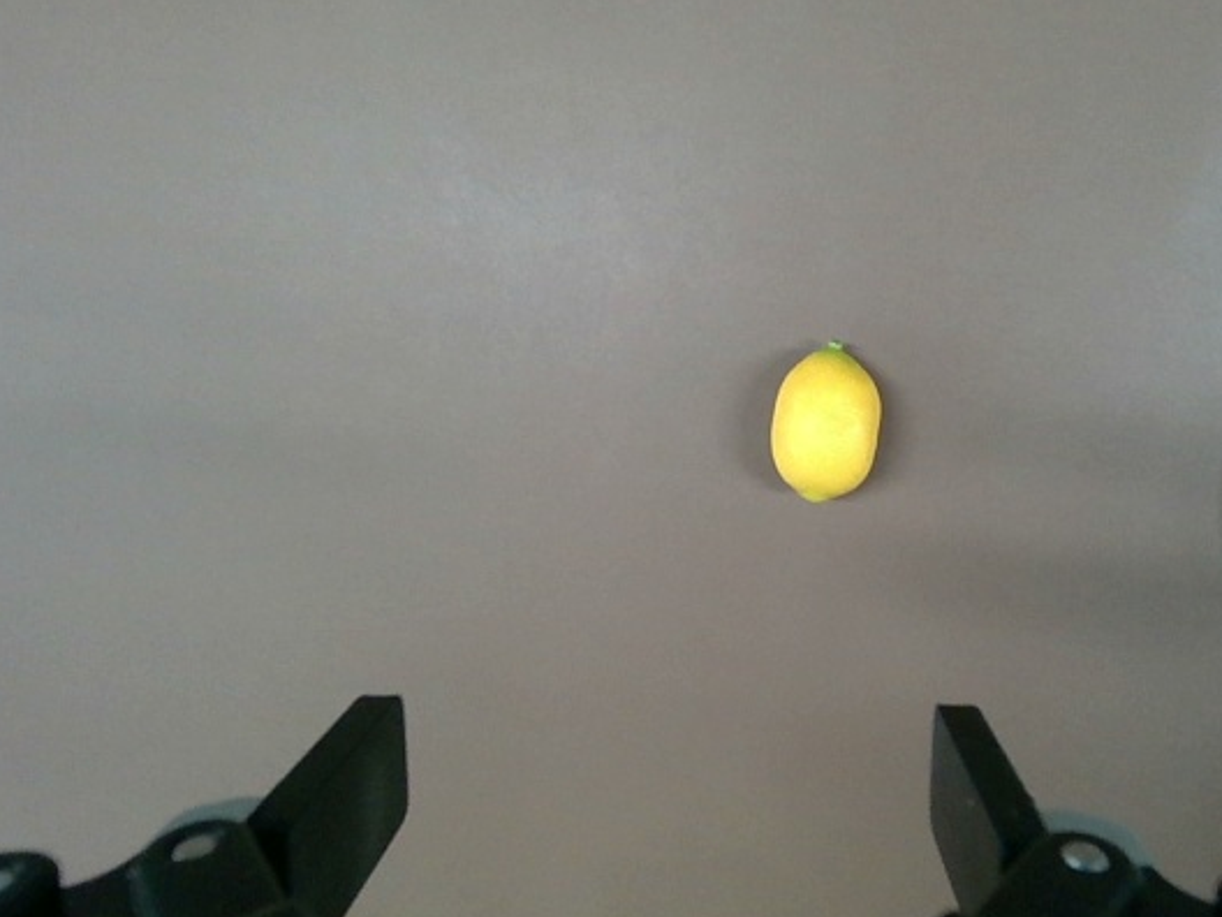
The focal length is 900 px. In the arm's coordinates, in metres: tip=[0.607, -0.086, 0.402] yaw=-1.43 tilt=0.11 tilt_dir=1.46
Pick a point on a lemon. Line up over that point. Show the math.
Lemon: at (825, 422)
Where the gripper would land: (778, 466)
Offset right in the image ≈ 0.029 m
Offset up in the image ≈ 0.032 m
Image right, in the arm's axes = (cos(yaw), sin(yaw)) = (cos(-1.43), sin(-1.43)) = (0.140, -0.990)
Image up, in the arm's axes = (-sin(yaw), cos(yaw)) = (0.990, 0.140)
Move = offset right × image right + offset up × image up = 0.029 × (0.140, -0.990) + 0.032 × (0.990, 0.140) = (0.036, -0.024) m
New position = tip + move = (0.607, -0.086) + (0.036, -0.024) = (0.643, -0.110) m
Length of the move = √(0.036² + (-0.024)²) = 0.043 m
Lined up before moving (within 0.02 m)? 0.043 ≥ 0.02, so no
